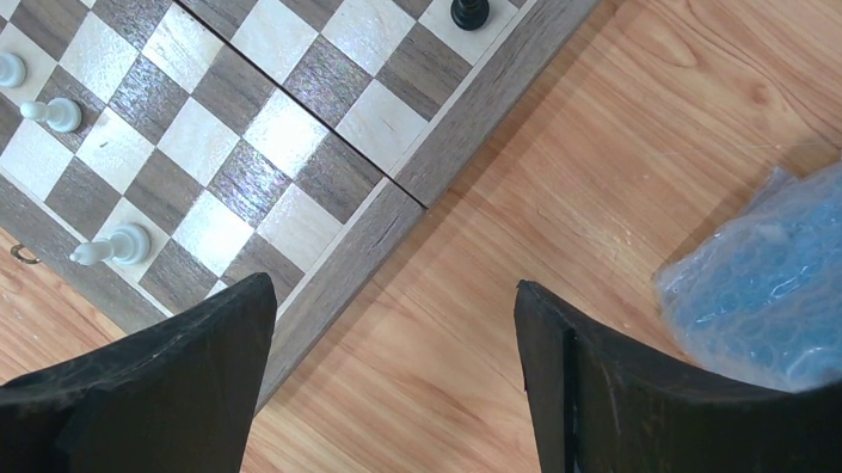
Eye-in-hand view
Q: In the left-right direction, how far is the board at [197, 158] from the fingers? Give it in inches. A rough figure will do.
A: left: 4 in
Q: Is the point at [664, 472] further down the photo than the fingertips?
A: yes
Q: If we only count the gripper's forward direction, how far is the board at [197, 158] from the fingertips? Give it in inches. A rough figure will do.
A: 4 in
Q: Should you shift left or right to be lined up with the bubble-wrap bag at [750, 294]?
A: right
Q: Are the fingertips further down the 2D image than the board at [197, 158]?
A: yes
